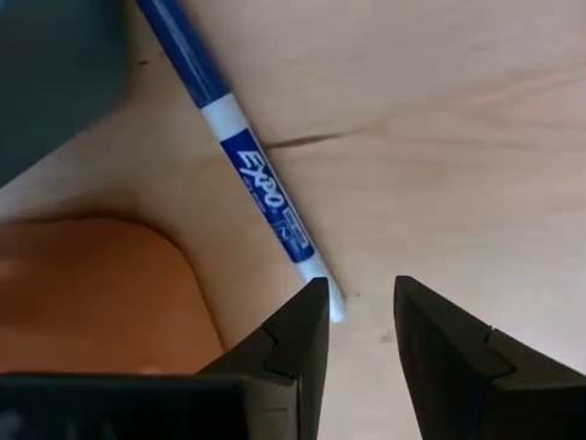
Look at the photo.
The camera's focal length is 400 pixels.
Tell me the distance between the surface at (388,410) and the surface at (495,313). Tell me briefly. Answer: Just about 74 mm.
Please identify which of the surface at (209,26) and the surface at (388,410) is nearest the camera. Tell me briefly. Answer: Should be the surface at (209,26).
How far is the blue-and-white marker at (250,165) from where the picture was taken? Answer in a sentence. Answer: It's about 129 mm away.
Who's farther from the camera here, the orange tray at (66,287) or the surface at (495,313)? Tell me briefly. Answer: The surface at (495,313).
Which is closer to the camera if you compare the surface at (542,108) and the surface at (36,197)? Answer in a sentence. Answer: The surface at (542,108) sits closer.
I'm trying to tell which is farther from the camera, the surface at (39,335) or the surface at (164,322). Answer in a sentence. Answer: The surface at (164,322), it's more distant.
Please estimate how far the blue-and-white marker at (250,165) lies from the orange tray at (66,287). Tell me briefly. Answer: Best guess: 64 mm.
